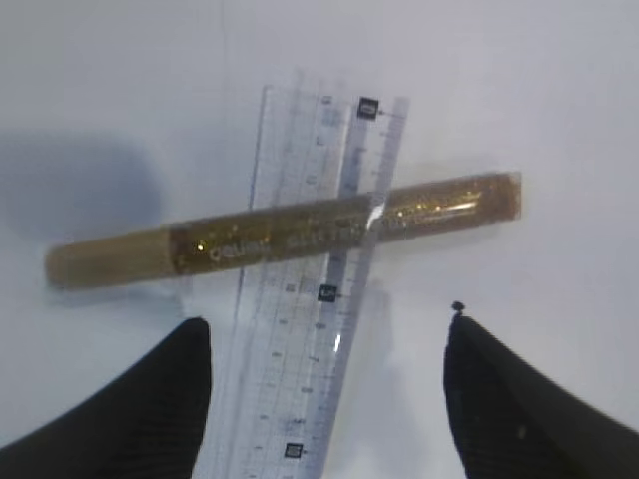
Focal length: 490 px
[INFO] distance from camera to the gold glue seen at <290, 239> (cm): 13.4
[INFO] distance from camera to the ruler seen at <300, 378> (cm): 14.9
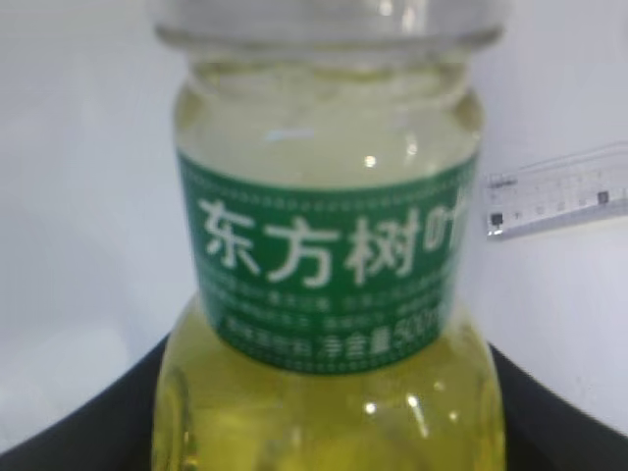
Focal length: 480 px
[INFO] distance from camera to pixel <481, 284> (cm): 23.2
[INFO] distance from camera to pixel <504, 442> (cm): 7.8
